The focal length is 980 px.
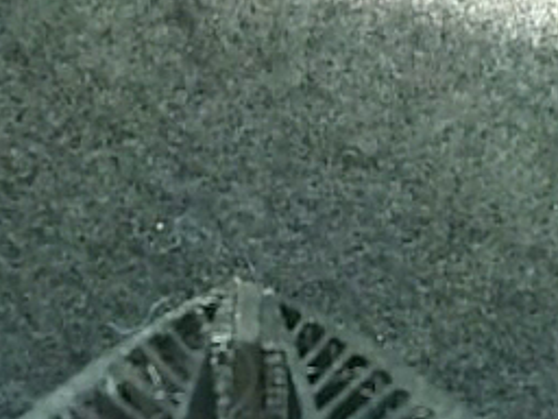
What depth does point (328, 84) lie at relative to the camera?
146mm

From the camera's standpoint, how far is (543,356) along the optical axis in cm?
13.8

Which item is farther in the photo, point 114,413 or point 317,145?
point 317,145

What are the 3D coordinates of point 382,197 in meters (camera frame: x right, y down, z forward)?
(0.015, -0.002, 0.143)

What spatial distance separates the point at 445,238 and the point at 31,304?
0.059m

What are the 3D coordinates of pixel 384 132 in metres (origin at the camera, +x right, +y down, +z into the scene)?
(0.016, -0.011, 0.144)

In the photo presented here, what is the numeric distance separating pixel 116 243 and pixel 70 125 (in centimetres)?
1.9

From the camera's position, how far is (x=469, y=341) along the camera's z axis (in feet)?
0.454

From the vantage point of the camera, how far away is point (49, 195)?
0.472 ft

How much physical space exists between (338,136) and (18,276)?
1.96 inches

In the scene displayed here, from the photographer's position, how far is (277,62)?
14.7 cm

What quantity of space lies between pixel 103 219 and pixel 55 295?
0.012 metres

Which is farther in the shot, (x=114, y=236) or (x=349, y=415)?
(x=114, y=236)

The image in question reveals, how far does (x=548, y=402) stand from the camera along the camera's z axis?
0.136m

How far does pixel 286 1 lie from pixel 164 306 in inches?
1.93

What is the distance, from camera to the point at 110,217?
0.143m

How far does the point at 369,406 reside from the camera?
0.105m

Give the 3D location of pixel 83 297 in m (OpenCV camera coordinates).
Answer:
(-0.027, 0.012, 0.141)

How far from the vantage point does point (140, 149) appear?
14.5 centimetres

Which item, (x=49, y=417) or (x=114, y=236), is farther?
(x=114, y=236)

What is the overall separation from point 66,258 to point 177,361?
0.033m
